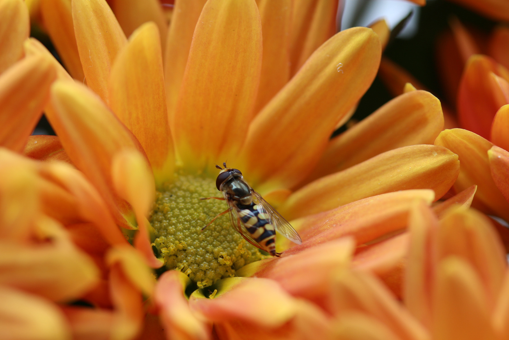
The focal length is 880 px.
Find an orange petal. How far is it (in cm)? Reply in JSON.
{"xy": [377, 179], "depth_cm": 7.3}
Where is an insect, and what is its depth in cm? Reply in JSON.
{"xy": [251, 212], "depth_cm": 7.6}
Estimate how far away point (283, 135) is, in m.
0.078
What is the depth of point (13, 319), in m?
0.056
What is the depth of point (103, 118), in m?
0.063
